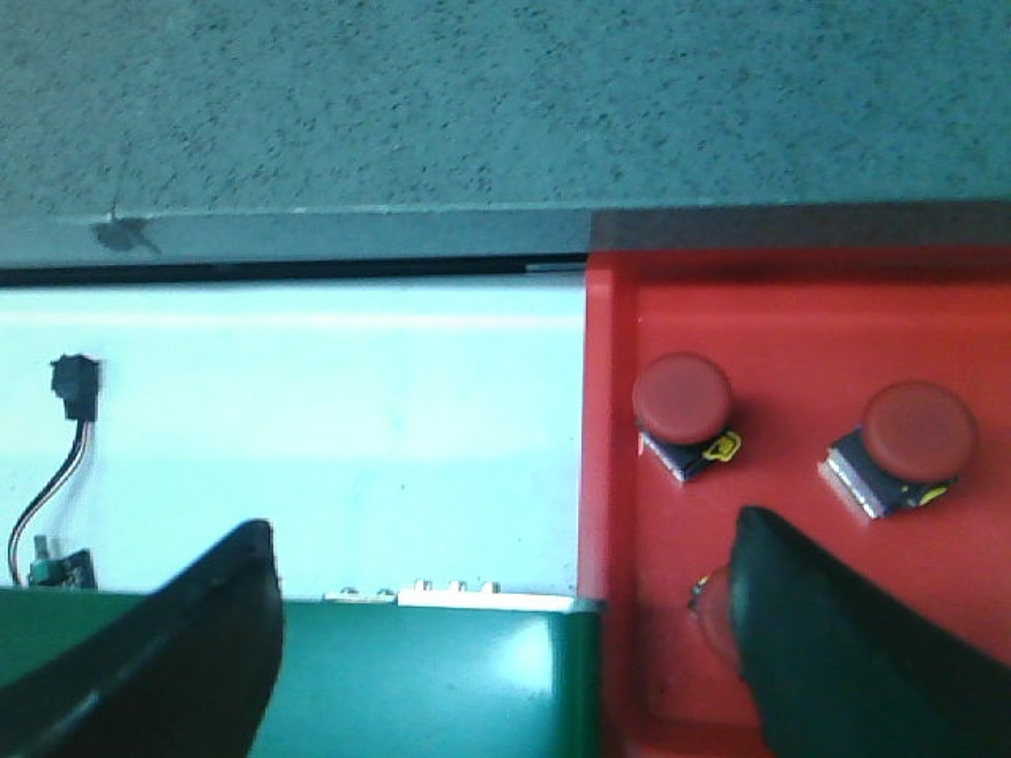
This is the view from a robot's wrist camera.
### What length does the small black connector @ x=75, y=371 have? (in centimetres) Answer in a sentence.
It measures roughly 4 centimeters.

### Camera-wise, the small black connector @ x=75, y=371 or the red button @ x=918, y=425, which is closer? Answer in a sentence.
The red button is closer.

